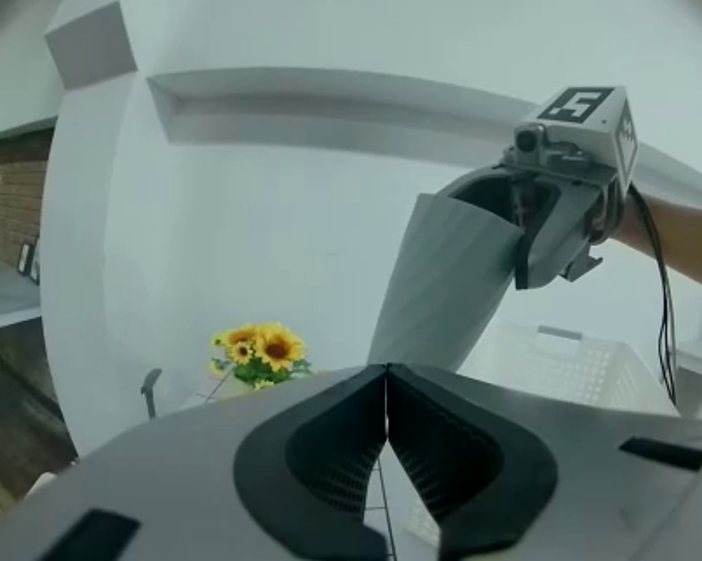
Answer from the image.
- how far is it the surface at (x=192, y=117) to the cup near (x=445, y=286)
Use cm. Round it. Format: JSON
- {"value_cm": 93}
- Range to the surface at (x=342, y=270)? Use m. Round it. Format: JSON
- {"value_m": 0.73}
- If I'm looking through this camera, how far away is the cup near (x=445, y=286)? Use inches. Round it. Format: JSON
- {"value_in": 6}
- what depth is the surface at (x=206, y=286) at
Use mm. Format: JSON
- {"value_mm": 787}
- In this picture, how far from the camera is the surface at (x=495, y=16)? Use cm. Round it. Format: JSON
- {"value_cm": 41}
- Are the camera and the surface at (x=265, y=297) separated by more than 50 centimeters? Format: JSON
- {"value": true}
